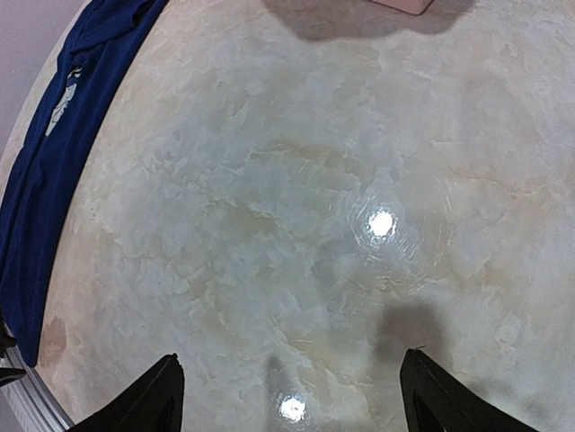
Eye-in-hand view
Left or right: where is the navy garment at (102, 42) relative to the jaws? To bring the tool in line with the navy garment at (102, 42), nudge it left.
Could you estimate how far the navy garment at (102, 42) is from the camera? The distance from the camera to the navy garment at (102, 42) is 0.302 m.
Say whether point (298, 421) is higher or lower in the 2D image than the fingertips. Point (298, 421) is lower in the 2D image.
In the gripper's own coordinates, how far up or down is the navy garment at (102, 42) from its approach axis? In the end effector frame, the vertical misalignment between the approach axis and the navy garment at (102, 42) is 0.162 m up.
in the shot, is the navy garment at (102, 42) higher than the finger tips Yes.
